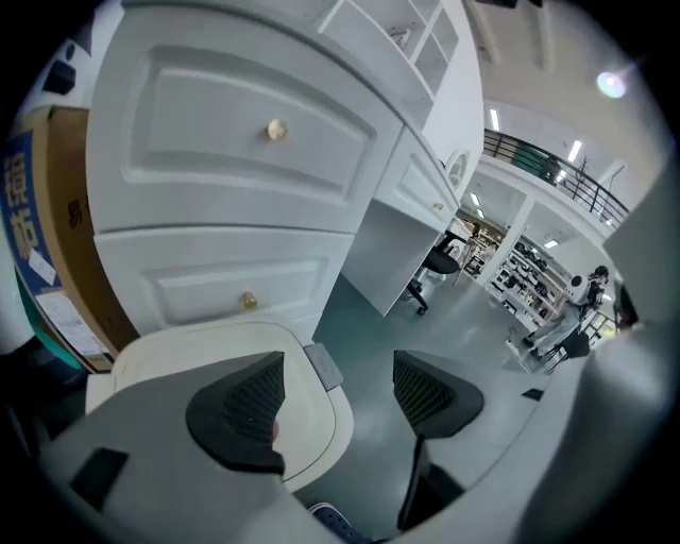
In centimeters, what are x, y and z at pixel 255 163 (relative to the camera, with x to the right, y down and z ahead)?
(-9.4, -11.9, 14.2)

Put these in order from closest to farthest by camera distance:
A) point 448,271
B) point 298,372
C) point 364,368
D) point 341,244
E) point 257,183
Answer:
point 257,183, point 298,372, point 341,244, point 364,368, point 448,271

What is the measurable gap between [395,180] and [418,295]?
113.4 centimetres

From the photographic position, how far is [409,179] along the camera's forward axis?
31.1 centimetres

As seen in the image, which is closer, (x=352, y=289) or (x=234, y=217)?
(x=234, y=217)

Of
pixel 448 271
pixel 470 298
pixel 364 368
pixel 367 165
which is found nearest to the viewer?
pixel 367 165

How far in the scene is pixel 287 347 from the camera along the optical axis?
202 mm

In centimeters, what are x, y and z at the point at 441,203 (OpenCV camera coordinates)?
(35.5, -24.3, 49.0)

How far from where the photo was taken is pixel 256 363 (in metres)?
0.068

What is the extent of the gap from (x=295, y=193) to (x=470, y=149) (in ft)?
8.669

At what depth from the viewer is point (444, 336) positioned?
112.1cm

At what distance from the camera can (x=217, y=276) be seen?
0.631ft

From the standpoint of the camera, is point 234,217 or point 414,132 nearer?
point 234,217

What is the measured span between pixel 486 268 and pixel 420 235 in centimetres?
444.8

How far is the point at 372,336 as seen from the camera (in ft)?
2.835

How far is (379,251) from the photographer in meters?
0.989

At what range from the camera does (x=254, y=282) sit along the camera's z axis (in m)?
0.239

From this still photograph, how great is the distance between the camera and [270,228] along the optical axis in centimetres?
20.4

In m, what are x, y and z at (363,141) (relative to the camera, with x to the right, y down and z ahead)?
(0.033, -0.192, 0.197)

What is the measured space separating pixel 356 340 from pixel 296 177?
2.622ft

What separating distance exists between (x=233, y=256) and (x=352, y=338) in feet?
2.447

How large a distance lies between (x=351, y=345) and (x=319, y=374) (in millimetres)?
633

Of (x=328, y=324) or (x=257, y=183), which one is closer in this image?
(x=257, y=183)
